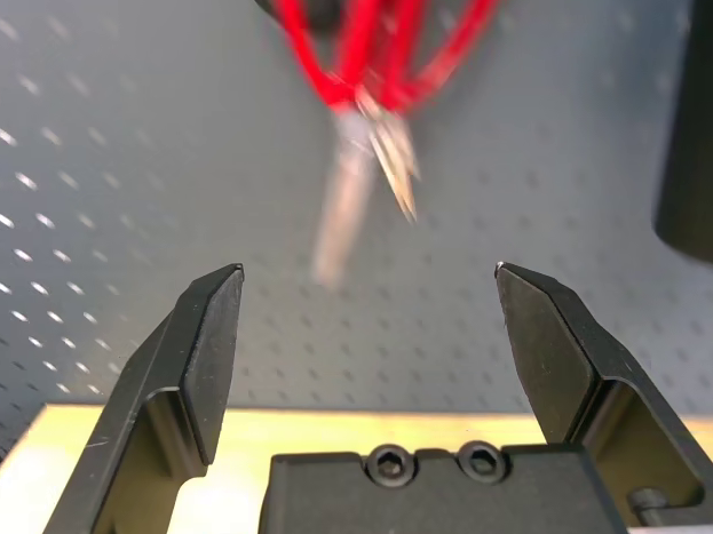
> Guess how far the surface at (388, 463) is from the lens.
About 6.5 cm
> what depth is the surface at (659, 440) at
About 7.4 cm
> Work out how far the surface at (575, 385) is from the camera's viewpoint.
About 9.1 cm
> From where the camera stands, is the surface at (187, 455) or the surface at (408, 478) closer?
The surface at (408, 478)
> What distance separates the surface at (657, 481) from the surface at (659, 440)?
About 0.7 cm
